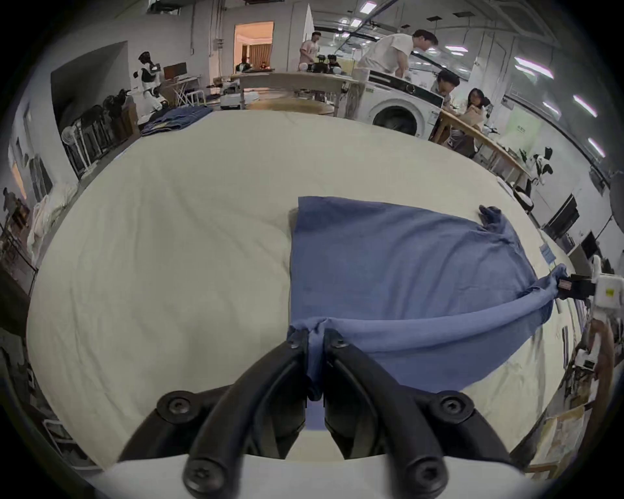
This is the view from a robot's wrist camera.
In the actual world, the spot at column 205, row 347 is how far from the spot at column 188, row 347 (millimeters)?
Answer:
Looks like 19 mm.
Distance of the spot at column 185, row 297 from the lens (millimeters)?
Answer:
About 169 mm from the camera.
Along the viewing direction, how far away is the spot at column 326, row 107 (millimeters)?
Answer:
Roughly 1248 mm.
How far from the camera would you say the spot at column 188, row 347 is (millimeters)?
Answer:
Looks like 141 mm.
please estimate depth for the spot at column 205, row 347
Measure in millimeters.
Answer:
Around 145 mm.
